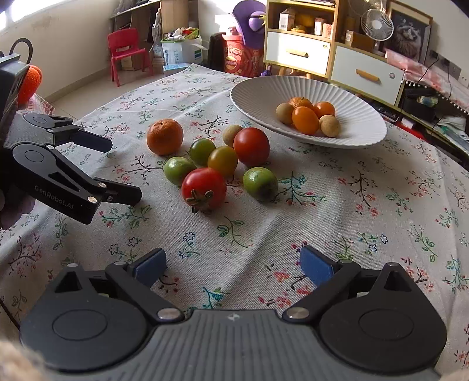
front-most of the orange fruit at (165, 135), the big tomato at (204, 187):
the big tomato
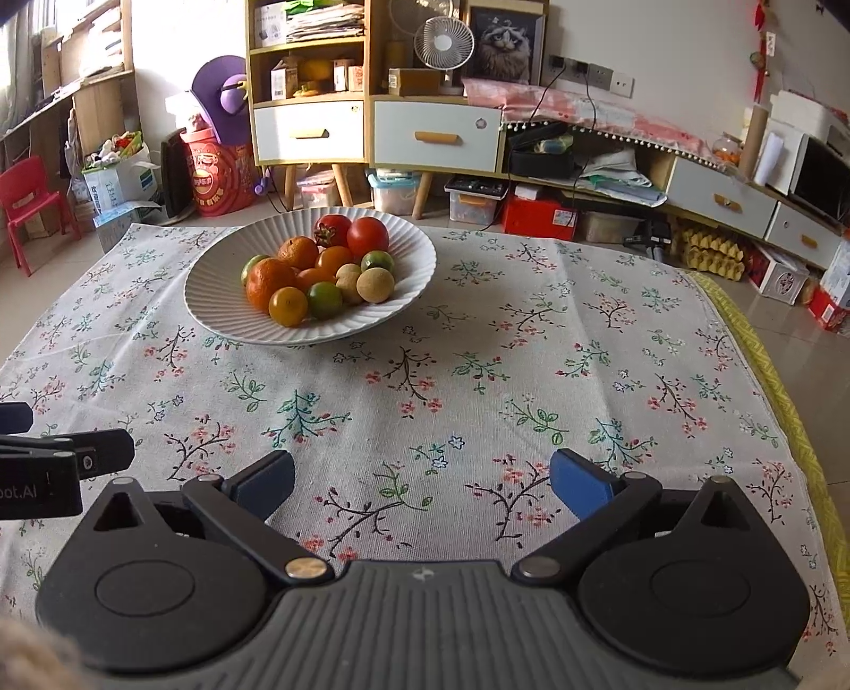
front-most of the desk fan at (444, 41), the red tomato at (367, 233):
the red tomato
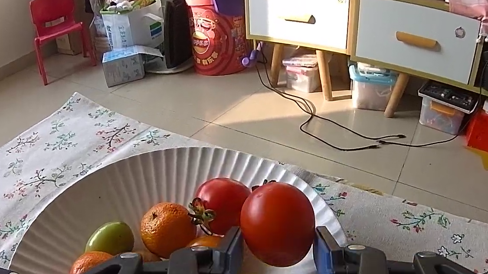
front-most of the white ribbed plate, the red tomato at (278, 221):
the red tomato
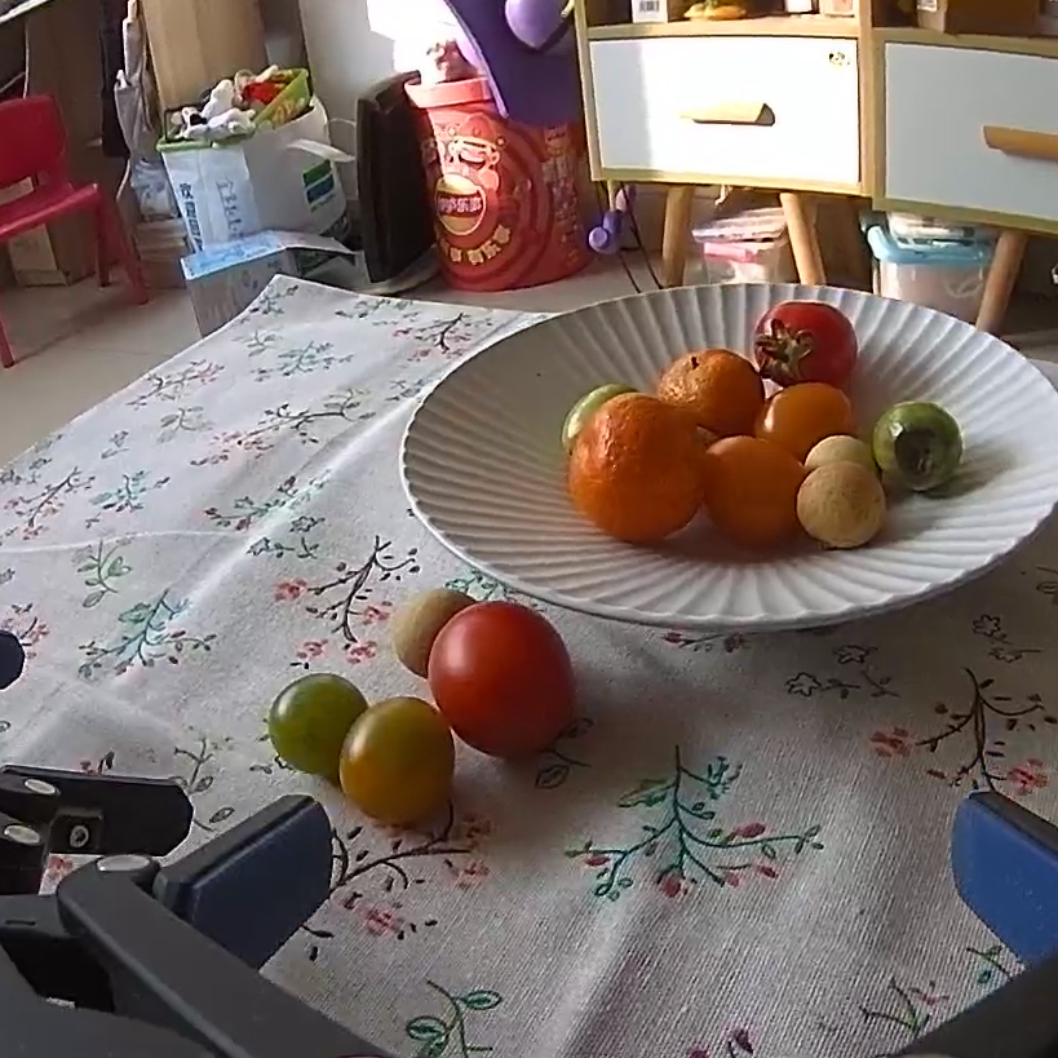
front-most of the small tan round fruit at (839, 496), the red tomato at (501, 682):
the red tomato
